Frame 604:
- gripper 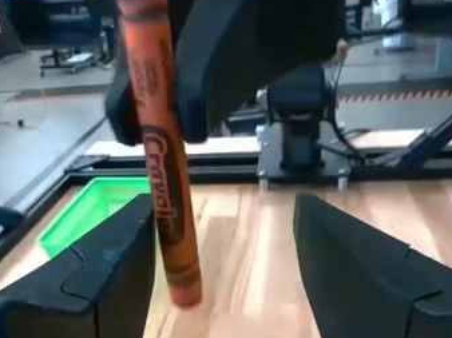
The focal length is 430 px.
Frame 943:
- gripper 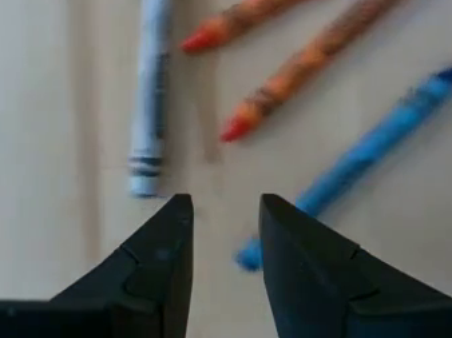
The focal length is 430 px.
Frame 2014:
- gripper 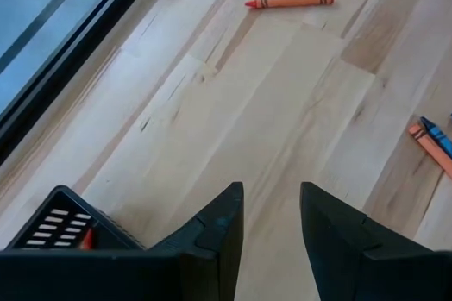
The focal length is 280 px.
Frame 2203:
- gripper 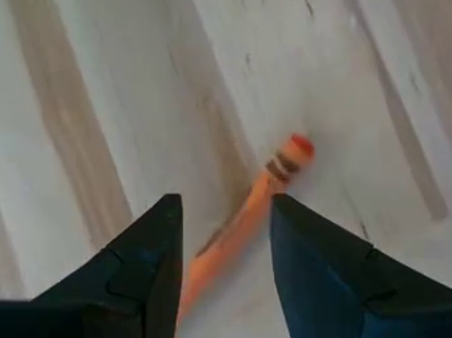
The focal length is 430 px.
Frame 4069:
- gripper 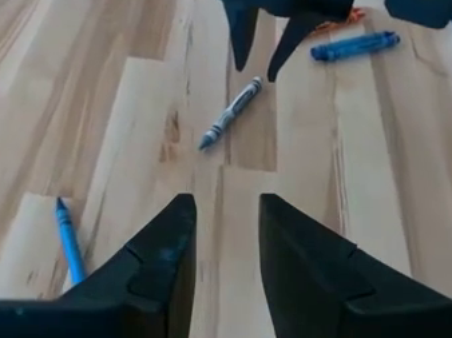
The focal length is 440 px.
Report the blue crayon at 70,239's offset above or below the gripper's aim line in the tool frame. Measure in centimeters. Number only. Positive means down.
9.9
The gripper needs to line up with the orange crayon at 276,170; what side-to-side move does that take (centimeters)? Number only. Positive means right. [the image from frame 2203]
1.5
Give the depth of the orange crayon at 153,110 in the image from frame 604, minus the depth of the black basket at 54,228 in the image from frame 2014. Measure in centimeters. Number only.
-13.6
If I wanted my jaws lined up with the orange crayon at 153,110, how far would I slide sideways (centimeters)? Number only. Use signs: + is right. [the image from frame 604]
-1.7
